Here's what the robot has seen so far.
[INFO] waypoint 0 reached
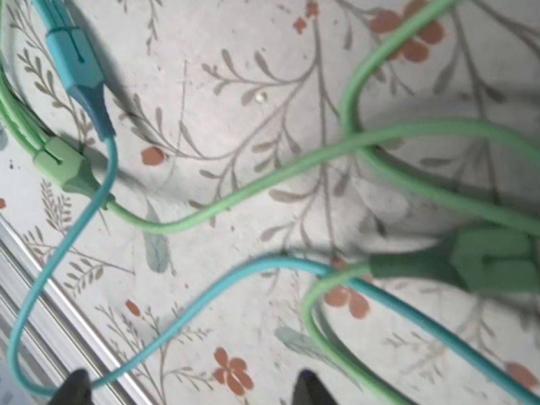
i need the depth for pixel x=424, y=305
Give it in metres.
about 0.139 metres
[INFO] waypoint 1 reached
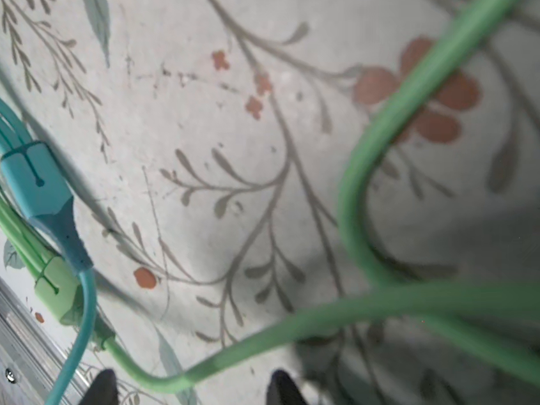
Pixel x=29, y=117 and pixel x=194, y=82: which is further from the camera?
pixel x=29, y=117
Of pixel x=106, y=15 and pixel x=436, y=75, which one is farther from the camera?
pixel x=106, y=15
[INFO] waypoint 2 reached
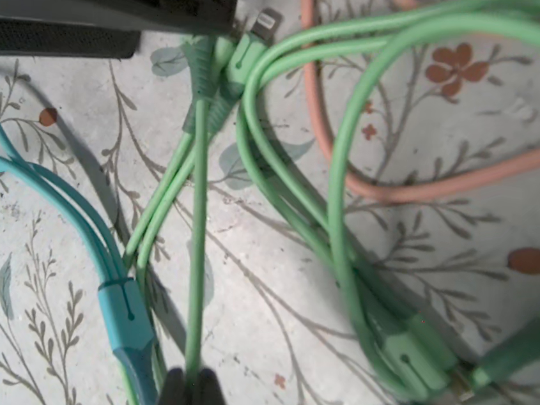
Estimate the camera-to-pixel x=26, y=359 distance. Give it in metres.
about 0.184 metres
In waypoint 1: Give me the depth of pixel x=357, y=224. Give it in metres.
about 0.079 metres
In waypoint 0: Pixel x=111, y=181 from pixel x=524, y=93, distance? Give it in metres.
about 0.121 metres
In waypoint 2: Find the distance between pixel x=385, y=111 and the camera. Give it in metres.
about 0.123 metres
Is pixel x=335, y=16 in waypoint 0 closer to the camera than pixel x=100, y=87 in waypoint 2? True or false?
true
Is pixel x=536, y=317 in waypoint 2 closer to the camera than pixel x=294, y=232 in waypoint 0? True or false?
true
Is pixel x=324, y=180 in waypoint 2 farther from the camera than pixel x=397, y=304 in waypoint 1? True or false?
true
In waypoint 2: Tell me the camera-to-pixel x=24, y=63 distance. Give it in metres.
about 0.169 metres
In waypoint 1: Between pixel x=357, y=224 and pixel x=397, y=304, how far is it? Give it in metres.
about 0.014 metres
